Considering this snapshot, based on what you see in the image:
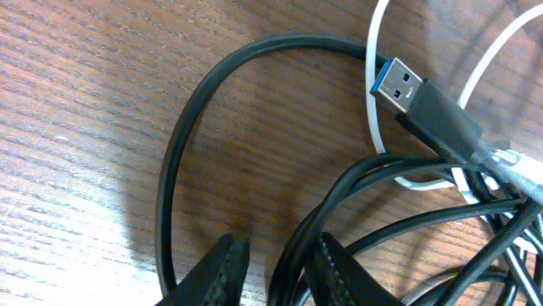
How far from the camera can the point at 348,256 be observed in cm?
7.6

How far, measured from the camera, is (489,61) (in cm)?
10.9

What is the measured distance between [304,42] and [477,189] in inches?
3.28

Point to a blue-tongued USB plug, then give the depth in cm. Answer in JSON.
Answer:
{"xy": [399, 85], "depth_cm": 8.9}

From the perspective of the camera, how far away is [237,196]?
0.311 ft

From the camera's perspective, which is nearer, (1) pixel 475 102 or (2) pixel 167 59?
(2) pixel 167 59

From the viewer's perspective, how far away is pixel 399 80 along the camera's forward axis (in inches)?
3.51

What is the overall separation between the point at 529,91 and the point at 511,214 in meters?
0.05

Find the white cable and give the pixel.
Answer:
(372,93)

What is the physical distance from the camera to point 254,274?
0.329 ft

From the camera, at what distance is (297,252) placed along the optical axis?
0.282 ft

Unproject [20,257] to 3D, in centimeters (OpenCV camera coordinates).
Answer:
(-7.8, 3.2, 8.4)

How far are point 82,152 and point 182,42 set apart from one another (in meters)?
0.05

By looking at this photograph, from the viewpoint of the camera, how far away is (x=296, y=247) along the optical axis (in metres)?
0.09

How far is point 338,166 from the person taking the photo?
0.331 ft

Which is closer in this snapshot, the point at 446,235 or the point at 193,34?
the point at 193,34

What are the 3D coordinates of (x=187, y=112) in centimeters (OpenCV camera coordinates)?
(-2.7, -1.3, 8.6)

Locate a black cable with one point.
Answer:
(292, 263)

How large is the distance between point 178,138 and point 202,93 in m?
0.02

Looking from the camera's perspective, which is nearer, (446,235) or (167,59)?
(167,59)
